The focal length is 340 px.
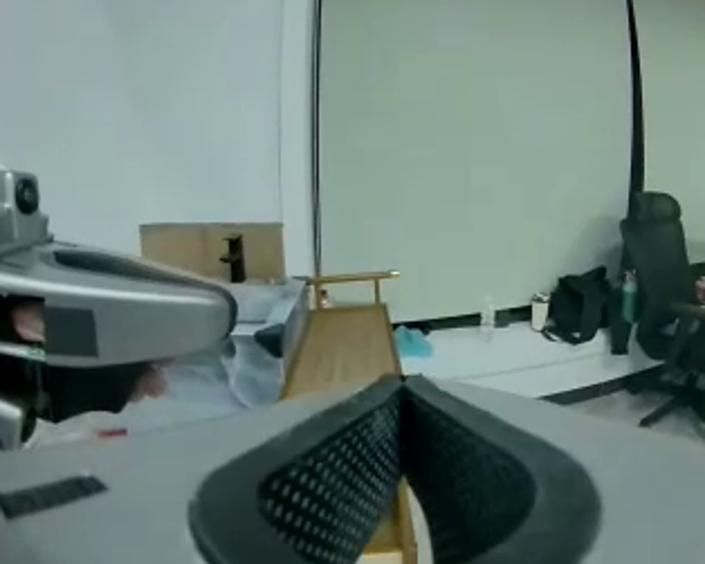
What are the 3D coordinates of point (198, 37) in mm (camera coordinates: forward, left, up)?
(1119, 682, 977)

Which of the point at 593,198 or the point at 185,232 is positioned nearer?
the point at 185,232

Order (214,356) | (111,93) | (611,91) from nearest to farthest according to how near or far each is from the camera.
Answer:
(214,356), (111,93), (611,91)

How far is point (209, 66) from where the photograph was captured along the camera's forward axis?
1.157 metres

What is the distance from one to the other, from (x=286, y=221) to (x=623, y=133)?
184.6cm

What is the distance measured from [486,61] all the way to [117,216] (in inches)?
72.35

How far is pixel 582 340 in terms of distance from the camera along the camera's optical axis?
1.398 meters

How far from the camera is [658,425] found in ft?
4.117

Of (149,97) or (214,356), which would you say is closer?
(214,356)

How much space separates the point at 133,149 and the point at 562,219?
2.078 metres

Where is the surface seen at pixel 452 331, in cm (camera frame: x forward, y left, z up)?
(172.6, -51.7, -27.0)

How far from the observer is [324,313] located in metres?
1.355

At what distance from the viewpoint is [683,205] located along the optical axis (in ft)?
4.768

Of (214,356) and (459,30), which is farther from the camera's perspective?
(459,30)

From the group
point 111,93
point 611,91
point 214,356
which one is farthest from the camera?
point 611,91

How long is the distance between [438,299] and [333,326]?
0.623 meters

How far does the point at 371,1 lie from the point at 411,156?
2.530 feet

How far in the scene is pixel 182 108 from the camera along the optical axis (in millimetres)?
1208

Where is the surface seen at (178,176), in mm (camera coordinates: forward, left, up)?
(1286, 733, 409)

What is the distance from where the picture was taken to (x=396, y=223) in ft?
4.924

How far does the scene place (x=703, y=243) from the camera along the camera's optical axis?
4.993 feet

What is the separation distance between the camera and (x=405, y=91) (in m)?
1.324

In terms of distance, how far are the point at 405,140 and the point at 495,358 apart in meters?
1.097
